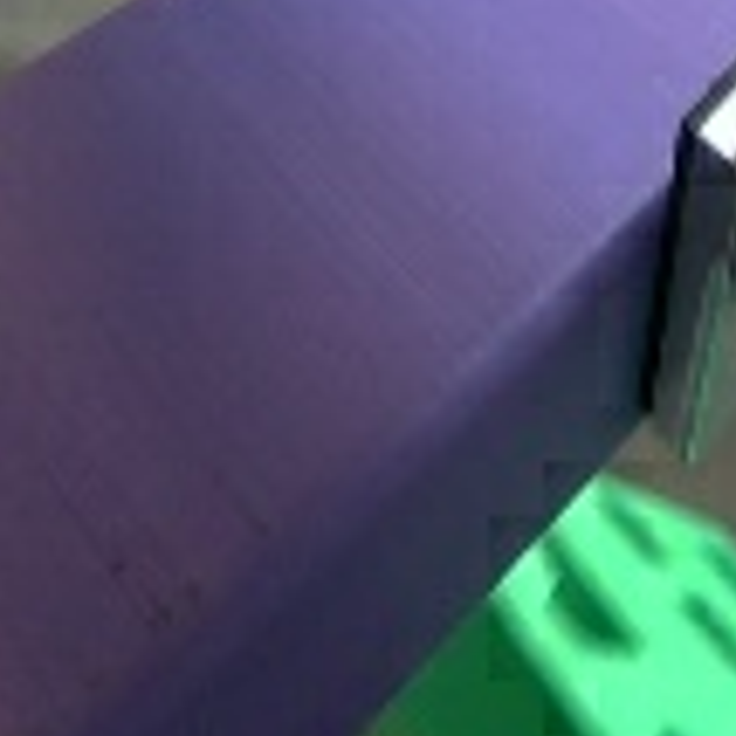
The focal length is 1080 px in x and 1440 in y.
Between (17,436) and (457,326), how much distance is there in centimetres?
3.7

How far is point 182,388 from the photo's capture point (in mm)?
91

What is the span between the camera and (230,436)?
0.290ft

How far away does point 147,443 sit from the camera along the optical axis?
8.8 centimetres

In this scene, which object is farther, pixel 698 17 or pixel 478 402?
pixel 698 17

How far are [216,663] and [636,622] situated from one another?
203 mm

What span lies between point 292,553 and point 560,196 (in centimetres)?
3.7

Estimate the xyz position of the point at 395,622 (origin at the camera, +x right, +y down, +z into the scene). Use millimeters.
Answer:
(3, 18, 100)

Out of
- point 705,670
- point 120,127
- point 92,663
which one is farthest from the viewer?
point 705,670

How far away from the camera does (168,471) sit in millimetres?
87

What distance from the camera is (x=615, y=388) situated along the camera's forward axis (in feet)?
0.369

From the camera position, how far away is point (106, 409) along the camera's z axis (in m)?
0.090

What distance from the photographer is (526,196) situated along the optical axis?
0.331 ft

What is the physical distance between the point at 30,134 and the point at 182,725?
0.047 meters

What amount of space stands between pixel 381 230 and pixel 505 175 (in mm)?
13

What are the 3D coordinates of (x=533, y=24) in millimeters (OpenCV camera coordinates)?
(18, -27, 113)

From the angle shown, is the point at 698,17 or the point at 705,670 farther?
the point at 705,670

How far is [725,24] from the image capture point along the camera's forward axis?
0.115 meters

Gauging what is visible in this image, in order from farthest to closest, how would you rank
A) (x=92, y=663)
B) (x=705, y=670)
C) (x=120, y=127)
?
(x=705, y=670) > (x=120, y=127) > (x=92, y=663)

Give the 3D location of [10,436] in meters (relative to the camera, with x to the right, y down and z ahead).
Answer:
(-0.028, 0.004, 0.088)

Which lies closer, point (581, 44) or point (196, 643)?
point (196, 643)

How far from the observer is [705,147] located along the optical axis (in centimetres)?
9.4
